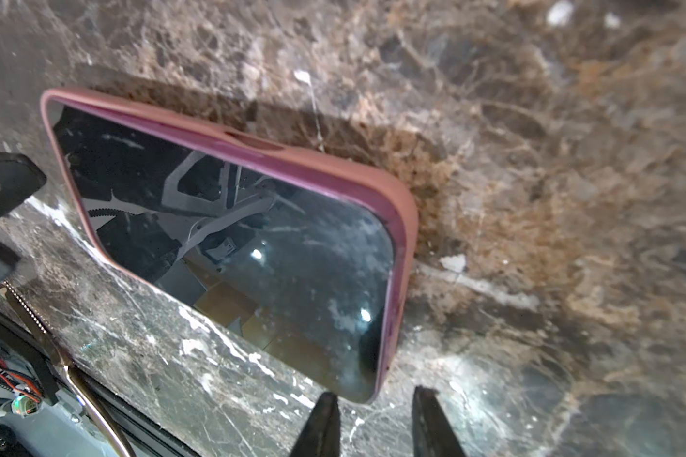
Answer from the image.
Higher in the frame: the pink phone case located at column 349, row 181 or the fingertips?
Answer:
In the frame, the pink phone case located at column 349, row 181 appears higher than the fingertips.
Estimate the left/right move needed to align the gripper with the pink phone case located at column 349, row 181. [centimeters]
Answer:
The left/right gap between the gripper fingers and the pink phone case measures 0.6 centimeters left.
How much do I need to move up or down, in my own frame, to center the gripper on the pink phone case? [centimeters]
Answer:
Seen from the wrist camera, the pink phone case sits off the gripper axis vertically, at 5.9 centimeters up.
